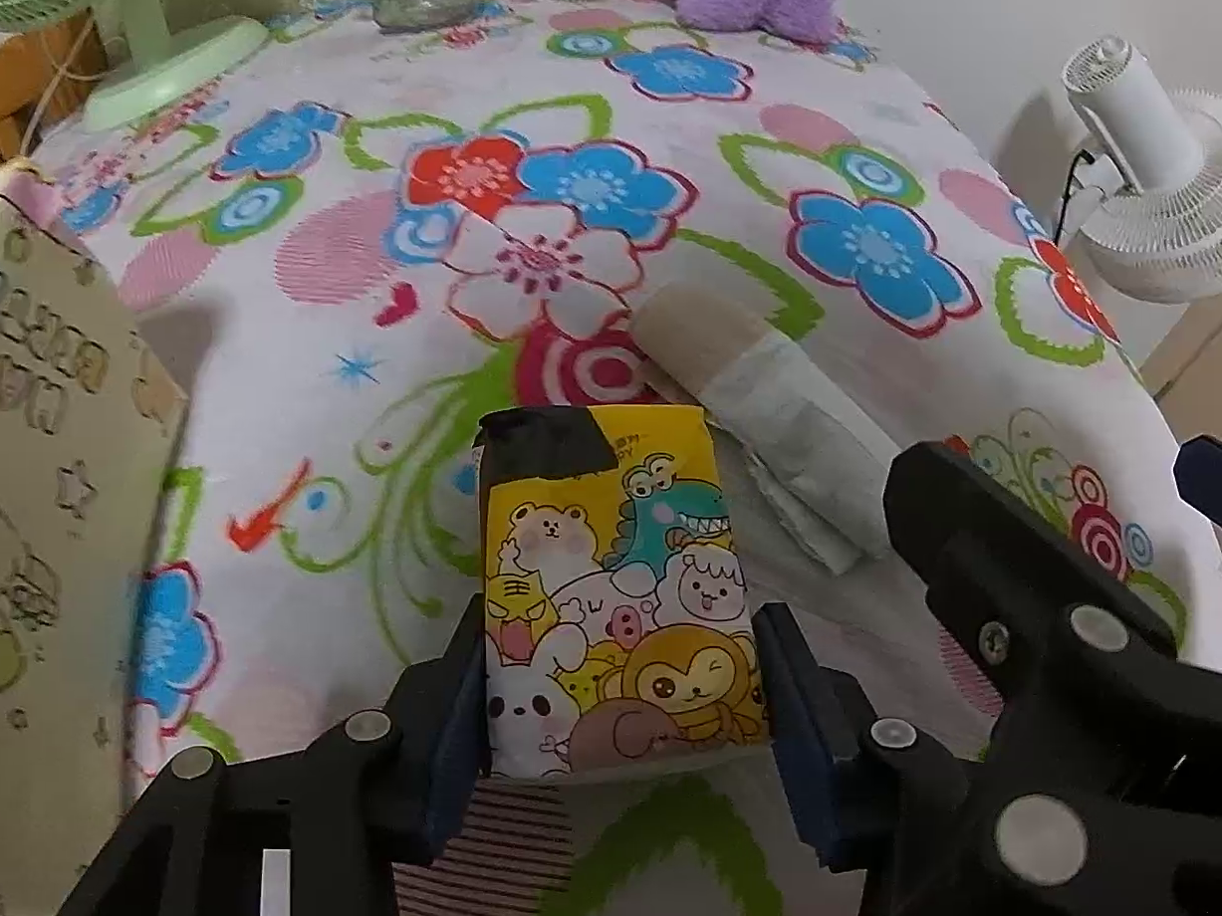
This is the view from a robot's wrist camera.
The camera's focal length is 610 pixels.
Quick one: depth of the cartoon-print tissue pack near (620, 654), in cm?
About 10.0cm

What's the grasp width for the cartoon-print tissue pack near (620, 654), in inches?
About 1.8in

